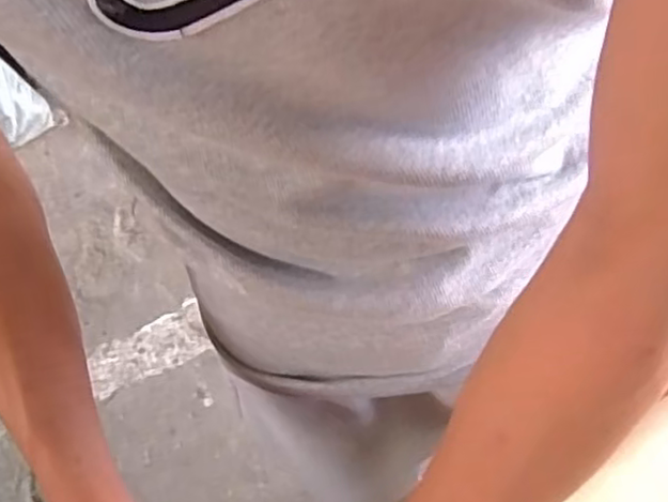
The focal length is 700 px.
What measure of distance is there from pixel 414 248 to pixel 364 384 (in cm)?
13.5

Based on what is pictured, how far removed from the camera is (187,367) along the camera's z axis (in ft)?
4.52

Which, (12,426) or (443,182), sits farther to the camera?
(12,426)

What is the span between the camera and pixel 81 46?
0.21m

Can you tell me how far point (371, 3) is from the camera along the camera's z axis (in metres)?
0.21

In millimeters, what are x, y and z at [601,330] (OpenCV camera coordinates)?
(93, 28, 242)

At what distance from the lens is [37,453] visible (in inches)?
14.71

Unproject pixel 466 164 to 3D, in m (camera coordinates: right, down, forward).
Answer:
(0.054, -0.034, 0.291)

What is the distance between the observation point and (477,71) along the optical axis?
0.881 ft

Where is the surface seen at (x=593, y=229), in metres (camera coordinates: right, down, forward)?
(0.093, -0.007, 0.254)

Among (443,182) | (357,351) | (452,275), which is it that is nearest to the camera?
(443,182)

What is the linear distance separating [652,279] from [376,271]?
0.16 meters

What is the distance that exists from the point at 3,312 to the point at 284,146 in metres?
0.21

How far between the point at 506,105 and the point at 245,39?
132mm

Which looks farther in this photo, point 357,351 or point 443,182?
point 357,351

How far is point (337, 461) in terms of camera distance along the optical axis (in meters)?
0.54

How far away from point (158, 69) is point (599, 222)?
6.10 inches

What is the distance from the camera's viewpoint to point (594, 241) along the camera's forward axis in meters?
0.25

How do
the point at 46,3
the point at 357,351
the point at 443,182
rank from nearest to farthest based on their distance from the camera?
the point at 46,3, the point at 443,182, the point at 357,351

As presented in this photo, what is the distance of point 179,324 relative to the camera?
1429 mm

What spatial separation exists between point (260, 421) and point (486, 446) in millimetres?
281

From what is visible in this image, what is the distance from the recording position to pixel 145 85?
0.22 meters

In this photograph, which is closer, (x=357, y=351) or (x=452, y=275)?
(x=452, y=275)
